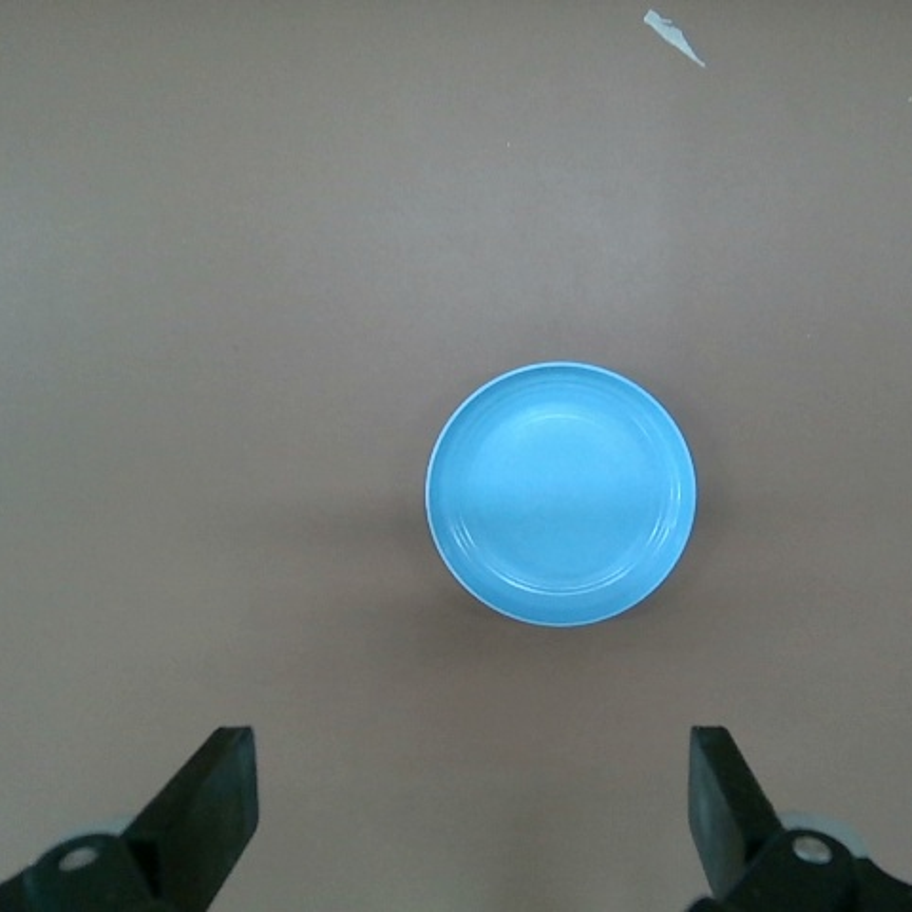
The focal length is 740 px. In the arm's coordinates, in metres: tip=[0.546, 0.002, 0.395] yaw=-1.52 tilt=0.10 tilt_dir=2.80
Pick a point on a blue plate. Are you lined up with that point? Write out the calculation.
Blue plate: at (559, 475)
Spot straight below the gripper: (527, 453)
Gap right in the picture ≈ 0.023 m
Gap up in the picture ≈ -0.018 m
Picture right, in the arm's axes = (cos(yaw), sin(yaw)) = (cos(-1.52), sin(-1.52)) = (0.051, -0.999)
Picture up, in the arm's axes = (-sin(yaw), cos(yaw)) = (0.999, 0.051)
Move = gap right × picture right + gap up × picture up = 0.023 × (0.051, -0.999) + (-0.018) × (0.999, 0.051) = (-0.017, -0.024) m
Goal = tip + move = (0.546, 0.002) + (-0.017, -0.024) = (0.529, -0.022) m
Length of the move = √((-0.017)² + (-0.024)²) = 0.029 m
Lined up (within 0.02 m)? 0.029 ≥ 0.02, so no
